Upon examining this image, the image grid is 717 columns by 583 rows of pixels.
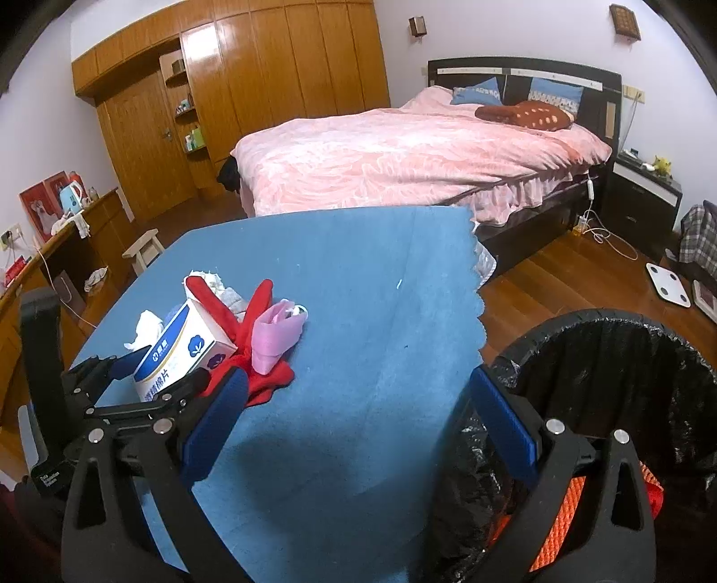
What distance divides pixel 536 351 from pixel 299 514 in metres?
0.201

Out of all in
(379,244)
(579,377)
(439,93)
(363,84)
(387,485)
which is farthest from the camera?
(363,84)

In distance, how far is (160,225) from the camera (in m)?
2.415

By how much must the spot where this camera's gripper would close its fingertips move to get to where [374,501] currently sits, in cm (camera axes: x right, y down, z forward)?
(0.8, 9.2, 0.5)

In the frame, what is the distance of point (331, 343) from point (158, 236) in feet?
9.231

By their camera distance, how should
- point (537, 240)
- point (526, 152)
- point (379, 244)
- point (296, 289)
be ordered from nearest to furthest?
point (296, 289), point (379, 244), point (526, 152), point (537, 240)

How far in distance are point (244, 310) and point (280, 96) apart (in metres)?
3.117

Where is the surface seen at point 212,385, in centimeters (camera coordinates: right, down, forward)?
(-11.3, 7.1, 18.1)

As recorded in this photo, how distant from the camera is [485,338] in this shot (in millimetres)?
236

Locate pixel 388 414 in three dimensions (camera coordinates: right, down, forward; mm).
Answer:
(20, 86, 181)

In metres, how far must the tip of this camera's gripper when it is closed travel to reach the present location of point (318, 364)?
0.105

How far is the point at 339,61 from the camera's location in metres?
2.344

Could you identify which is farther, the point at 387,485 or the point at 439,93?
the point at 439,93

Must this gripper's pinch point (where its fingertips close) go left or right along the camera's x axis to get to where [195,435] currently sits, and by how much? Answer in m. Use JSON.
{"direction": "left", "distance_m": 0.051}

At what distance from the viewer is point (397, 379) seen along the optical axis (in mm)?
203

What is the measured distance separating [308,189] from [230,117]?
263.4 centimetres

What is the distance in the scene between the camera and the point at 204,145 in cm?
232.4

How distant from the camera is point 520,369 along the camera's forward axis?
164mm

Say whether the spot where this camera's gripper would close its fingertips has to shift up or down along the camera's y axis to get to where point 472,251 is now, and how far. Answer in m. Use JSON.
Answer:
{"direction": "up", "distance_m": 0.089}

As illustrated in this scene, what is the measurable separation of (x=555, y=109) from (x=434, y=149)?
3.940 feet

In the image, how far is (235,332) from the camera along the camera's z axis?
0.716 feet

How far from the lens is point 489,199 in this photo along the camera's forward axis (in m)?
0.758

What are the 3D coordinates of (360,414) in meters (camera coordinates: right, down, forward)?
(0.001, 0.087, 0.185)

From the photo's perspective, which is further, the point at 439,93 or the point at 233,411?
the point at 439,93

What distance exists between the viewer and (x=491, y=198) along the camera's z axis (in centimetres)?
75.9

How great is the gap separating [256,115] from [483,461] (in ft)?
10.609

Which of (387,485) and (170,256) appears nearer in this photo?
(387,485)
